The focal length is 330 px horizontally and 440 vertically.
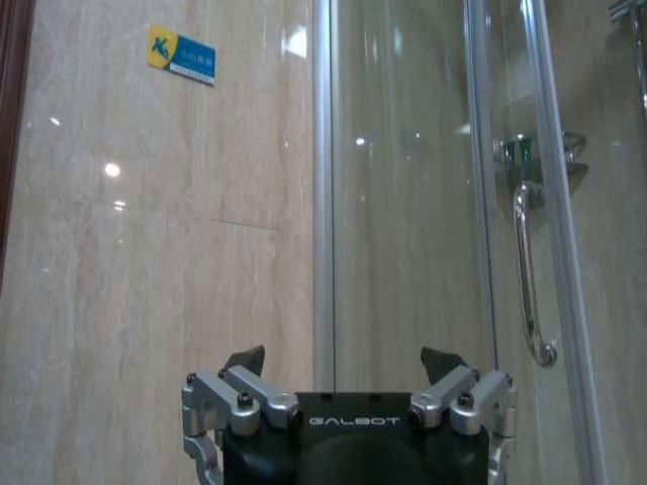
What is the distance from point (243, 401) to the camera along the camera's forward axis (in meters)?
0.124

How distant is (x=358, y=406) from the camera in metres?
0.132

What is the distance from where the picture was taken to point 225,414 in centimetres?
12.6

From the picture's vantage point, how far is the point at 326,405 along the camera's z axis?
0.131m

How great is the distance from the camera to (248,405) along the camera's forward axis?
12.4cm
